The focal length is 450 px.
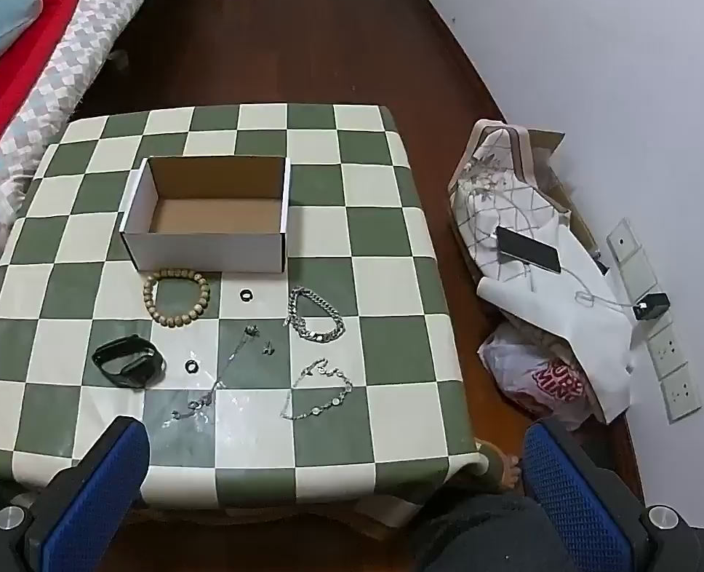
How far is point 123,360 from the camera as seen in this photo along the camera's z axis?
42.3 centimetres

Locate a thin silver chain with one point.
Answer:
(212, 389)

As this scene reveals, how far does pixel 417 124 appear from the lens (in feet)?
4.65

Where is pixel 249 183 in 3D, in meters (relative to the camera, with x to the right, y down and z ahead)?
(-0.127, -0.128, 0.541)

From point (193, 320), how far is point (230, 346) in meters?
0.05

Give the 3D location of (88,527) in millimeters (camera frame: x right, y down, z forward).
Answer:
(-52, 48, 68)

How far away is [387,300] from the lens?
50.6 cm

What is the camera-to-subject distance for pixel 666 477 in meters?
0.69

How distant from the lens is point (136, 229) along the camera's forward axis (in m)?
0.47

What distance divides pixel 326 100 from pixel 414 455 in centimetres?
128.4

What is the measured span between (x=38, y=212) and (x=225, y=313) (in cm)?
33.2

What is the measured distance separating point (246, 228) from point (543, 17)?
3.641 ft

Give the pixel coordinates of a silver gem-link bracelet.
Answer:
(319, 399)

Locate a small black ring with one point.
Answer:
(246, 295)

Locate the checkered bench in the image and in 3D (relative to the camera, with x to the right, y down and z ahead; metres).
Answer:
(383, 264), at (0.038, -0.025, 0.532)

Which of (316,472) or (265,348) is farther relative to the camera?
(265,348)

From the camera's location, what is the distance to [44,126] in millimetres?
625

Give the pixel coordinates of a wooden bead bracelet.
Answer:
(176, 298)

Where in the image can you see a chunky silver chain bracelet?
(316, 316)

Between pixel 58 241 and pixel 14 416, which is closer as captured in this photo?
pixel 14 416

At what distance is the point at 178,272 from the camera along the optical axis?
1.592 feet

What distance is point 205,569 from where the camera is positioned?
0.66 meters

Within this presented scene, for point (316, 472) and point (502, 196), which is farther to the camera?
point (502, 196)
